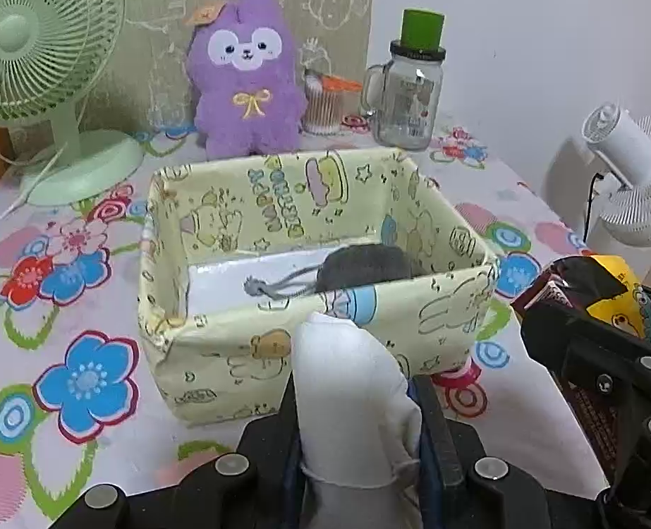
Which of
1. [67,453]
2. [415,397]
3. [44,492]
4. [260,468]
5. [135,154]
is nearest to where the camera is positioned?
[260,468]

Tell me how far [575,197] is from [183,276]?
0.92 m

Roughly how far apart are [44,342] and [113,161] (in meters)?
0.26

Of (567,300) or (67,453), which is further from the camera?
(67,453)

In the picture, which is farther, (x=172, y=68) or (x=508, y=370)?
(x=172, y=68)

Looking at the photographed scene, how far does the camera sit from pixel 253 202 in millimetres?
324

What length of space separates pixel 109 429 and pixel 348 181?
25.2cm

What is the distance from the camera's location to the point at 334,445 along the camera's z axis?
8.4 cm

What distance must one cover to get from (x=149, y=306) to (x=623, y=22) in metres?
0.95

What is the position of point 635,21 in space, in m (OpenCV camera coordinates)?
(0.624, -0.509, 0.618)

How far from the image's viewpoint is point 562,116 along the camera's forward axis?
2.438 feet

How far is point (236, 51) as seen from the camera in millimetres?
468

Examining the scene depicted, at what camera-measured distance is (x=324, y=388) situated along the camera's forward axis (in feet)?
0.30

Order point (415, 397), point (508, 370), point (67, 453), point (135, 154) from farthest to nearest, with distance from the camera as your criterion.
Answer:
point (135, 154)
point (508, 370)
point (67, 453)
point (415, 397)

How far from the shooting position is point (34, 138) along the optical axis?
1.751ft

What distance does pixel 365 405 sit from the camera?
0.294ft

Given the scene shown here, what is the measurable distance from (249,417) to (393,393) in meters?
0.19

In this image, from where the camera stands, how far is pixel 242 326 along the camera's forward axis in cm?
19.2

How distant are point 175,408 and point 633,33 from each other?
1002mm

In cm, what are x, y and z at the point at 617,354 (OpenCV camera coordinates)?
(7.0, 2.2, 8.6)

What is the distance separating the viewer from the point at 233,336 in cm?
19.3

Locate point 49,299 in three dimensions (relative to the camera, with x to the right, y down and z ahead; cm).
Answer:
(-24.1, 2.9, 32.3)

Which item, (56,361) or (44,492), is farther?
(56,361)
